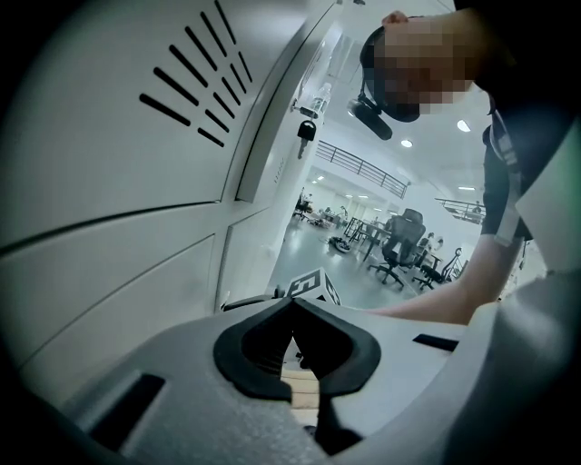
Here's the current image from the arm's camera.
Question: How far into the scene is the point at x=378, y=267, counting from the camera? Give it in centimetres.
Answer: Its depth is about 223.8 centimetres.

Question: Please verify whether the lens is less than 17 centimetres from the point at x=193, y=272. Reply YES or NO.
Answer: YES

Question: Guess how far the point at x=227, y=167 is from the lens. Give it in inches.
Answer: 3.8 inches, roughly.

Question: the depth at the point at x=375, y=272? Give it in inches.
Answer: That's 89.2 inches.

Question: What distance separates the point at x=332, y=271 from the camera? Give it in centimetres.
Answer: It's roughly 188.4 centimetres from the lens.

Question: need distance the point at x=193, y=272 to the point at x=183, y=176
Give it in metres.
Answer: Somewhere around 0.077 metres.

